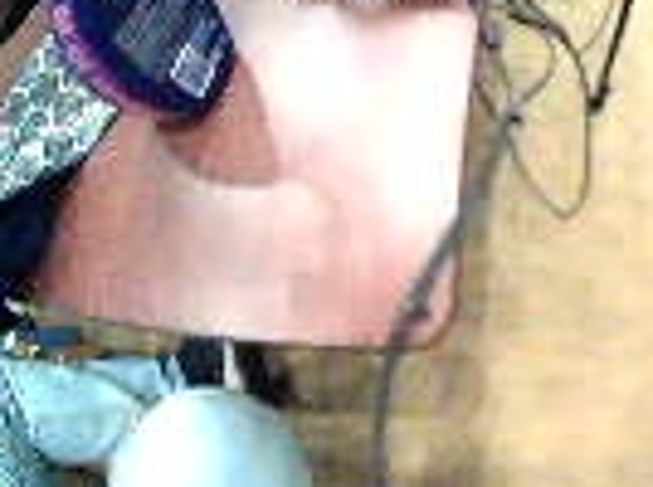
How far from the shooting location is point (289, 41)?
0.32 m

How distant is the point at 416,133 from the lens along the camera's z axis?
0.28 m

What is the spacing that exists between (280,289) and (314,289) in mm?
26

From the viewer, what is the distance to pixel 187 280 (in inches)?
12.14

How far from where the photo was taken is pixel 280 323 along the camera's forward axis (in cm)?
28.0

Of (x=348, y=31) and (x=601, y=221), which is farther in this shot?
(x=601, y=221)

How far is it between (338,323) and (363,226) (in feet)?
0.22

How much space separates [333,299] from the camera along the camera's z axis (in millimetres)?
272

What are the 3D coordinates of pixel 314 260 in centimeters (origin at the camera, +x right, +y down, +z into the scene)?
(-0.9, 1.1, 28.0)

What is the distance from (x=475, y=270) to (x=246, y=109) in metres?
0.49

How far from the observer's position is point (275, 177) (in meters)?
0.30

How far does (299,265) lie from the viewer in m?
0.28

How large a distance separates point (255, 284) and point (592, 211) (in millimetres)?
620

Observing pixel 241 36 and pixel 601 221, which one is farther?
pixel 601 221

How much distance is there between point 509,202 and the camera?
2.187 feet

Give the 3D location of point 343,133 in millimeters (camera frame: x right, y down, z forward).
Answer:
(9, -78, 290)

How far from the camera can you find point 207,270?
30.4cm

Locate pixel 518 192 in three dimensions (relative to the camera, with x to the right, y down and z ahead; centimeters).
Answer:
(34.5, -9.6, 66.4)

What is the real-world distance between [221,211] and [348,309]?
124 mm

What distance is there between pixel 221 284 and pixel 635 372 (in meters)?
0.67

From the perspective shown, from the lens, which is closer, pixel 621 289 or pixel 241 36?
pixel 241 36
